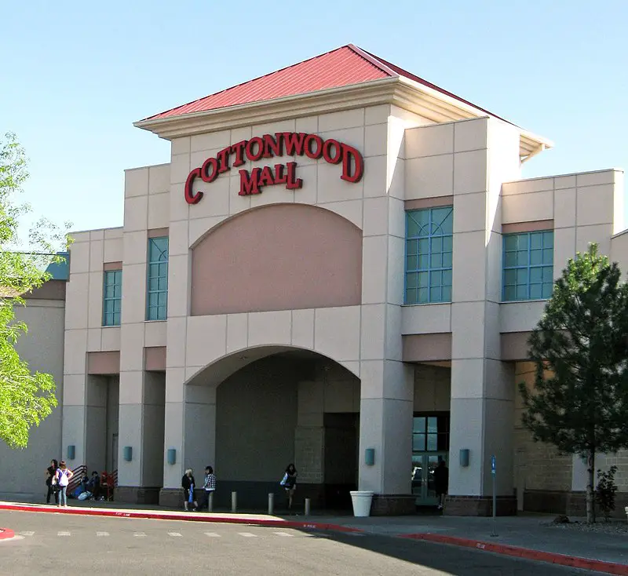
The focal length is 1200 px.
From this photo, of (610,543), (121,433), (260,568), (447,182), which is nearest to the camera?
(260,568)

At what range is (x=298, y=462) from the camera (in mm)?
48719

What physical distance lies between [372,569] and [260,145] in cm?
2304

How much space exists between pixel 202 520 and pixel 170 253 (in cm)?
1124

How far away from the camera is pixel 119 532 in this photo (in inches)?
1155

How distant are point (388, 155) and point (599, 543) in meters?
16.1

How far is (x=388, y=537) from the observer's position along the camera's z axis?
29.6 m

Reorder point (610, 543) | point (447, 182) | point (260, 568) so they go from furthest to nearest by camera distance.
1. point (447, 182)
2. point (610, 543)
3. point (260, 568)

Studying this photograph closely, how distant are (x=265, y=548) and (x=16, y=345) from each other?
26.4 m

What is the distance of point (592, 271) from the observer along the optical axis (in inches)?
1258

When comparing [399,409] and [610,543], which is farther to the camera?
[399,409]

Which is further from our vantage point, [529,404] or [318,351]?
[318,351]

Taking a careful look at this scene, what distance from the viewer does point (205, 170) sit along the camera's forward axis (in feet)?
140

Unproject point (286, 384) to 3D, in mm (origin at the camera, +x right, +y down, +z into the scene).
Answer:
(-1100, 3908, 48812)

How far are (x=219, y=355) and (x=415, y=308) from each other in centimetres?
762

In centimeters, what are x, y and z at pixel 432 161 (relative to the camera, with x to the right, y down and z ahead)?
(379, -404, 3831)

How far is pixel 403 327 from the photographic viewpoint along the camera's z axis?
3850cm

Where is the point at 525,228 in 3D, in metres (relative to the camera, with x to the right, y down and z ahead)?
(6.60, -1.85, 37.47)

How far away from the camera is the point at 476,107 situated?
142 ft

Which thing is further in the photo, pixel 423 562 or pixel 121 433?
pixel 121 433

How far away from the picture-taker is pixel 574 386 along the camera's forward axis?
102 feet

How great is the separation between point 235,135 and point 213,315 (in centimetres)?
637

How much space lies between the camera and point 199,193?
140 ft
